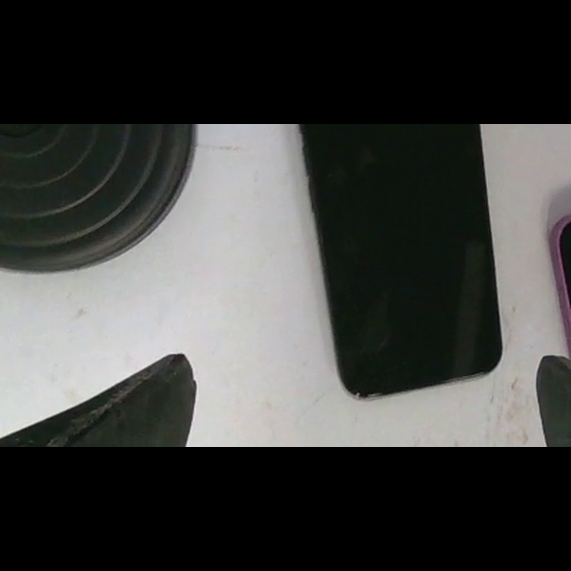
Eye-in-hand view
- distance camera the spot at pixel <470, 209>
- 23.9cm
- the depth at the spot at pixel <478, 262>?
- 24.1cm
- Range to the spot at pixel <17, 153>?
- 21.8cm
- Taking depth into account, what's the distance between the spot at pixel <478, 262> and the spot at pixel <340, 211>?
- 6.2cm
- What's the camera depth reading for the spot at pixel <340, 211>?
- 23.5cm
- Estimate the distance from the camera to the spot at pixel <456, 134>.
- 23.5cm
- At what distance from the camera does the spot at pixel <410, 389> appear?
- 24.5cm
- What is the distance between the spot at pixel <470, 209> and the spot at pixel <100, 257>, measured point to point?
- 14.5cm
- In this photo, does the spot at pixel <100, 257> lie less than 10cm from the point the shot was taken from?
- No
